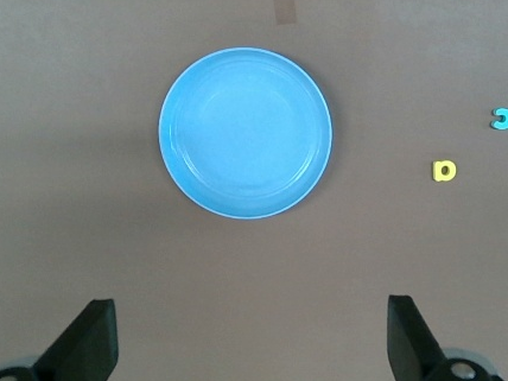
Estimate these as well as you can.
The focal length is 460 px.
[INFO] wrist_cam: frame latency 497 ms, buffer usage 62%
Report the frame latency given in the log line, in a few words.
497 ms
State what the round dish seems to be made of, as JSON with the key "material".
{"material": "plastic"}
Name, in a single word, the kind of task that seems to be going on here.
Manipulation
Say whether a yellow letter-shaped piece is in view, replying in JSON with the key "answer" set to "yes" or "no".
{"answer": "yes"}
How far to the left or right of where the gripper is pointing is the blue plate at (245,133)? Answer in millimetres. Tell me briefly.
Should be 36 mm left.
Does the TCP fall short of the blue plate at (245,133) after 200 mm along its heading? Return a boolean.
true
